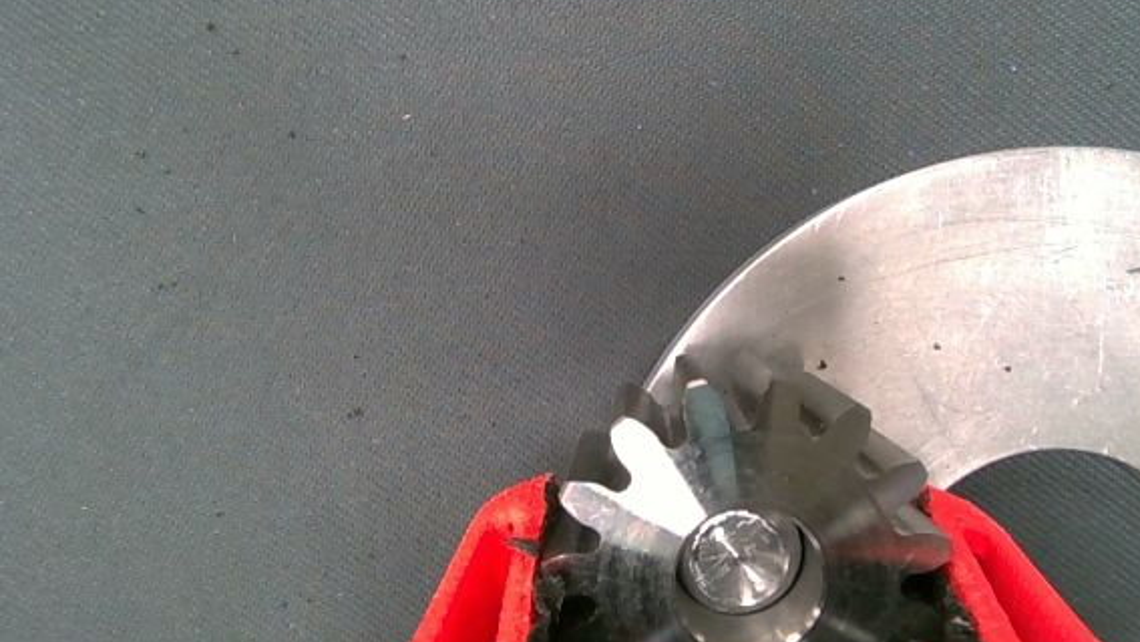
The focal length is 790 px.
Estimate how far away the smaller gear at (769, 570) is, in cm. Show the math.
Actual size ≈ 3.7 cm
Opposite edges: (549, 539), (905, 590)
Size in the image = √((905 − 549)² + (590 − 539)²) = 360 px
Depth = focal length × actual size / size in the image = 790 × 3.7 / 360 = 8.1 cm
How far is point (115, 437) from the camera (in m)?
0.119
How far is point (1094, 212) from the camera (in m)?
0.107
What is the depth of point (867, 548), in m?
0.077
